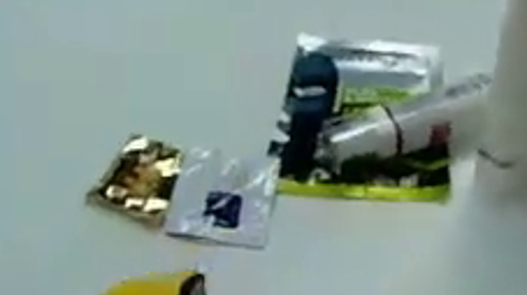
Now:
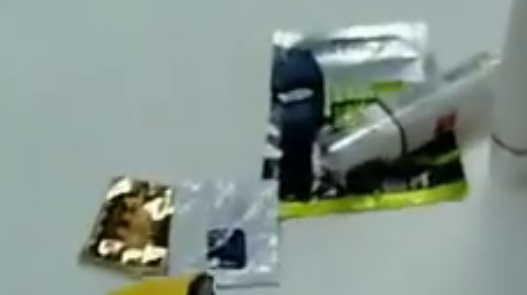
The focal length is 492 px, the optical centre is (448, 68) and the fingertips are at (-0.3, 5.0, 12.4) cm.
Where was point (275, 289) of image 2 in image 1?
[264, 253]
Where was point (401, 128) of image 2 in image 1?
[399, 131]
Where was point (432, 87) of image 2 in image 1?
[434, 99]
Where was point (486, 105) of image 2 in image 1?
[479, 122]
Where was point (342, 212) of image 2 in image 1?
[333, 197]
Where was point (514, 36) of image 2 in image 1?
[504, 57]
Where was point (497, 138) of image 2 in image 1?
[484, 150]
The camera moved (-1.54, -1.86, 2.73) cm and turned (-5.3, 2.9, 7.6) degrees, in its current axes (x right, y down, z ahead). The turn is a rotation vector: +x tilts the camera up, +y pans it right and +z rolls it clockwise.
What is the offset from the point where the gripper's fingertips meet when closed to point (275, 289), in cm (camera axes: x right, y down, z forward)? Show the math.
Match in image 1: (264, 253)
Lens distortion: large, but it mostly cancels out here
With the camera's turn undone = (264, 253) rotated by (5.3, -2.9, -7.6) degrees = (265, 229)
Shift in y = 229 − 289 = -60 px
Pixels from centre = 229 − 68 = 161 px
Depth = (focal length × move down − pixels from centre × move ahead) / shift = (492 × (-1.86) − 161 × 2.73) / (-60) = (-915.12 − 439.53) / (-60) = -1354.65 / (-60) = 22.6 cm
Right of the camera ≈ -9.0 cm
Down from the camera ≈ 11.4 cm
Offset = (right, down, depth) − fingertips = (-9.0, 11.4, 22.6) − (-0.3, 5.0, 12.4) = (-8.7, 6.4, 10.2) cm
Between the fingers? no
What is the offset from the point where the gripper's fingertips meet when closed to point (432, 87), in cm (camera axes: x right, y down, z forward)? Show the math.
Match in image 1: (434, 99)
Lens distortion: small
With the camera's turn undone = (434, 99) rotated by (5.3, -2.9, -7.6) degrees = (410, 57)
Shift in y = 57 − 87 = -30 px
Pixels from centre = 57 − 68 = -11 px
Depth = (focal length × move down − pixels from centre × move ahead) / shift = (492 × (-1.86) − (-11) × 2.73) / (-30) = (-915.12 − (-30.03)) / (-30) = -885.09 / (-30) = 29.5 cm
Right of the camera = (x − centre x) × depth / focal length = (432 − 448) × 29.5 / 492 = -1.0 cm
Down from the camera = (y − centre y) × depth / focal length = (87 − 68) × 29.5 / 492 = 1.1 cm
Offset = (right, down, depth) − fingertips = (-1.0, 1.1, 29.5) − (-0.3, 5.0, 12.4) = (-0.7, -3.9, 17.1) cm
Between the fingers? no
